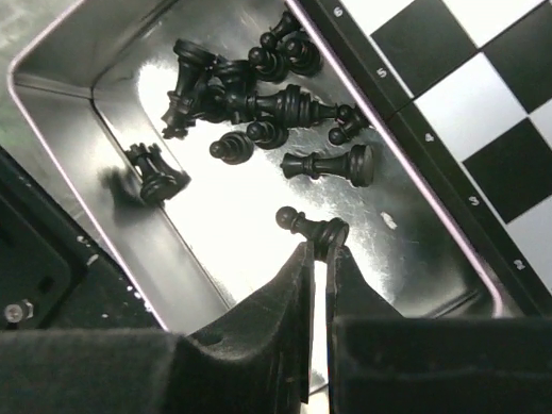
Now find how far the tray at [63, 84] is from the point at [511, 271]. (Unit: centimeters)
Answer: I'd say 21.4 centimeters.
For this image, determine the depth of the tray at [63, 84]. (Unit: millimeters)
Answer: It's roughly 224 millimeters from the lens.
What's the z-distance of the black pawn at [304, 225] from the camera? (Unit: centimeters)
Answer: Around 21.0 centimeters.
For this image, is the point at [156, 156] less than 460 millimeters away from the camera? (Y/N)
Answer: Y
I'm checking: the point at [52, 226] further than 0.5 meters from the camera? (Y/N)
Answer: N
